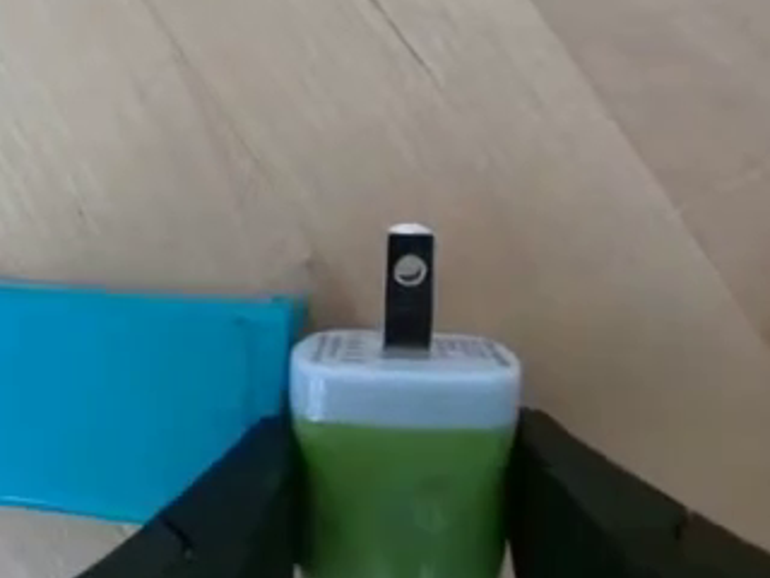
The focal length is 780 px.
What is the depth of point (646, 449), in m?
0.12
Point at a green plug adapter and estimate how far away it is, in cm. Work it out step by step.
Pixel: (403, 396)
Edge pixels: (294, 428), (513, 428)
Span in the image = 513 - 294 = 219 px
True span ≈ 2.6 cm
Depth = focal length × true span / span in the image = 780 × 2.6 / 219 = 9.3 cm
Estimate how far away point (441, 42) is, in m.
0.12
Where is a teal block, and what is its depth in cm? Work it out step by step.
Pixel: (83, 391)
Edge pixels: (88, 514), (102, 290)
Span in the image = √((102 - 88)² + (514 - 290)²) = 224 px
True span ≈ 3.4 cm
Depth = focal length × true span / span in the image = 780 × 3.4 / 224 = 11.8 cm
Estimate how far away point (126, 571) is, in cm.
6.3
